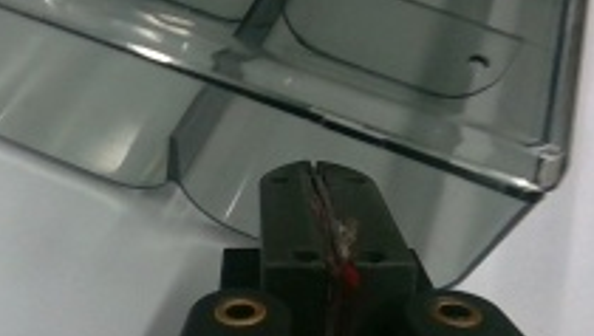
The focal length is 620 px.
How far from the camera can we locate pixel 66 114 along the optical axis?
0.121 m

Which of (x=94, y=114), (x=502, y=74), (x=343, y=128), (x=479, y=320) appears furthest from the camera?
(x=502, y=74)

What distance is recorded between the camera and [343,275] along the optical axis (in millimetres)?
75

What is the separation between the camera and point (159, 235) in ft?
0.431

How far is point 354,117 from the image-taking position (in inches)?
3.83

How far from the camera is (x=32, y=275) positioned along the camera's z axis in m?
0.121

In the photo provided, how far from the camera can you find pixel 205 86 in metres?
0.100

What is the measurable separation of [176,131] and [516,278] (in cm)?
8.2

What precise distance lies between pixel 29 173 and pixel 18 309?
0.033m

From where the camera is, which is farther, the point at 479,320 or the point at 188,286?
the point at 188,286

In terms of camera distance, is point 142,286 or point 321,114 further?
point 142,286

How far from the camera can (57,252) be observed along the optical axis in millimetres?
125

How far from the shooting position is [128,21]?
0.332 feet

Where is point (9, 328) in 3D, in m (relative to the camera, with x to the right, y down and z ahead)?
(-0.056, 0.031, 0.114)

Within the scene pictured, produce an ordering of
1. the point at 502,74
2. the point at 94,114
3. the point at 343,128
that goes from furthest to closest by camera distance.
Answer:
1. the point at 502,74
2. the point at 94,114
3. the point at 343,128

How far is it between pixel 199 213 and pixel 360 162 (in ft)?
0.175

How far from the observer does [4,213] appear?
0.128m

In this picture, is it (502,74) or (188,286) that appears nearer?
(188,286)

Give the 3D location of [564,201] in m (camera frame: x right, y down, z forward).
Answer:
(0.065, 0.008, 0.154)

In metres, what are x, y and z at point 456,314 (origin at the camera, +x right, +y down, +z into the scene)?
(0.019, 0.017, 0.073)

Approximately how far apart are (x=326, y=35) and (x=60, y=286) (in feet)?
0.321
